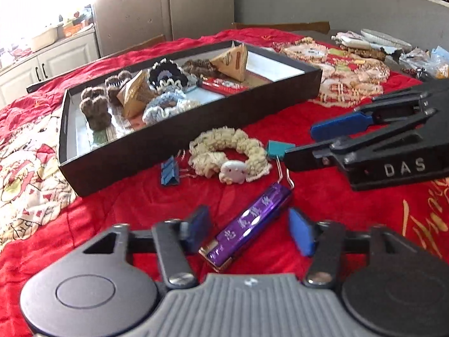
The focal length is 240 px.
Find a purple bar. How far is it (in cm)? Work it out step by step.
Position in the image: (265, 209)
Opposite edges: (239, 215), (257, 234)
Size in pixels = √((257 - 239)² + (234 - 215)²) = 26 px
Real size ≈ 1.7 cm
Distance = focal length · real size / size in pixels = 240 · 1.7 / 26 = 15.7 cm
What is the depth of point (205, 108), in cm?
21.2
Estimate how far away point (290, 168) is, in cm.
17.7
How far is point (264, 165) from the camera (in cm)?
20.0
